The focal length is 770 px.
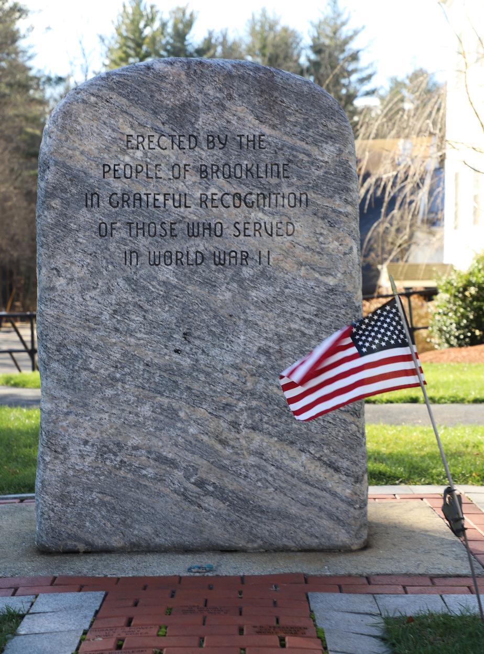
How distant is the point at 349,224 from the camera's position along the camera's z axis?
13.3 feet

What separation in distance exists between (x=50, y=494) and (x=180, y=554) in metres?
0.77

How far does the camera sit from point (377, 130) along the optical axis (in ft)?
48.1

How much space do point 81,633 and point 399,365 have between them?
1.72m

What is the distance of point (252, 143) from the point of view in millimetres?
4078

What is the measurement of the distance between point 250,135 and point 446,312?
1067cm

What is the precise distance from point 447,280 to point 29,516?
36.2 feet

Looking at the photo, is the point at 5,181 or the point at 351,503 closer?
the point at 351,503

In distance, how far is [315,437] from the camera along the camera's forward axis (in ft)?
13.3

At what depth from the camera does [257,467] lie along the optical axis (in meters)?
4.09

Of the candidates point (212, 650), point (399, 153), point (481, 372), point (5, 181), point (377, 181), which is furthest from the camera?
point (5, 181)

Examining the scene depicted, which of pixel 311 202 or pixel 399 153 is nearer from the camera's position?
pixel 311 202

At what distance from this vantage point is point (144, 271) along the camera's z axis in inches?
162

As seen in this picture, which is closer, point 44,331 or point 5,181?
point 44,331

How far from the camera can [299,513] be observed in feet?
13.5

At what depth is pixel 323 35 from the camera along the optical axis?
34750 millimetres

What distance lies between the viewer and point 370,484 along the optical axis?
5.51m

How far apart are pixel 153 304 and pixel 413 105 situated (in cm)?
1022

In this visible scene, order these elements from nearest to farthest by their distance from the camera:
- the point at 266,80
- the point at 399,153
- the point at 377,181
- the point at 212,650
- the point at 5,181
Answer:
1. the point at 212,650
2. the point at 266,80
3. the point at 399,153
4. the point at 377,181
5. the point at 5,181

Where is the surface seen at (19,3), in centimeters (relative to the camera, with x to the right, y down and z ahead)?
(-763, -1106, 2622)

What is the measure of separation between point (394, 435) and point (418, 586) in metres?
3.34

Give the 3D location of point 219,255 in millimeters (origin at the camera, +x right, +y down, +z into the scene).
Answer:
(-122, -383, 4102)

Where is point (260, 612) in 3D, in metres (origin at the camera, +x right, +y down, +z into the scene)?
(0.08, 1.22, 3.28)
